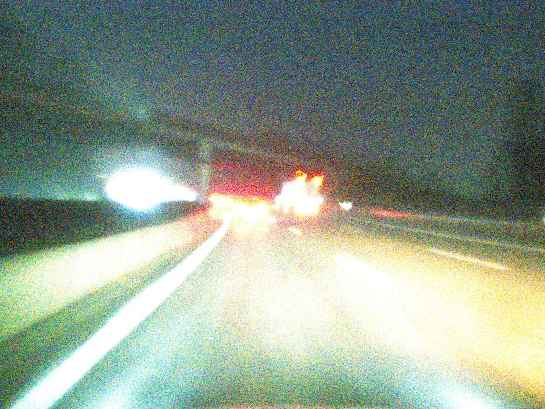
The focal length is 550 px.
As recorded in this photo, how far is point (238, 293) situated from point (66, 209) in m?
5.57

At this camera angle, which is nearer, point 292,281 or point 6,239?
point 6,239

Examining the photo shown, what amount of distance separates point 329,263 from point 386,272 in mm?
1871

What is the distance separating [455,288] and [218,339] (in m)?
5.67

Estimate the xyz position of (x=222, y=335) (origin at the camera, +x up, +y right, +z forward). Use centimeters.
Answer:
(-147, -58, 647)

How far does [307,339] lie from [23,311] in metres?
3.44

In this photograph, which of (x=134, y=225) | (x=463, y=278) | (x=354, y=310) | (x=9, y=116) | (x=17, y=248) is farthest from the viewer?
(x=9, y=116)

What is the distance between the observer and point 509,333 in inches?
261

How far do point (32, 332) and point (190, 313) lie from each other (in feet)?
6.57

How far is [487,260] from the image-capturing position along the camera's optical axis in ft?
49.8

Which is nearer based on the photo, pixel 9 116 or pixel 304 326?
pixel 304 326

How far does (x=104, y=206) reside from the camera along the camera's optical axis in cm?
1627

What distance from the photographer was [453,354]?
5839 millimetres

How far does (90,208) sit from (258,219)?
21.3 metres

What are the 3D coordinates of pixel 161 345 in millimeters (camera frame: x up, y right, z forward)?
(-1480, -1216, 6061)

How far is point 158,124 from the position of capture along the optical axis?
156 ft

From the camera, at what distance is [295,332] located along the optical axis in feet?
21.8

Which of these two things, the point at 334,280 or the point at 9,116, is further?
the point at 9,116

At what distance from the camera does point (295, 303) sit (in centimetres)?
858

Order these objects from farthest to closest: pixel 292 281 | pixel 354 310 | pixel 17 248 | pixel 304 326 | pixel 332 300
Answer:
1. pixel 292 281
2. pixel 332 300
3. pixel 354 310
4. pixel 17 248
5. pixel 304 326

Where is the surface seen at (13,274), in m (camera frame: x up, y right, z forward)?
(-0.79, -3.11, 6.60)

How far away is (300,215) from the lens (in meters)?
67.1

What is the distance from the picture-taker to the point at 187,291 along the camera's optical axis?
9.71m
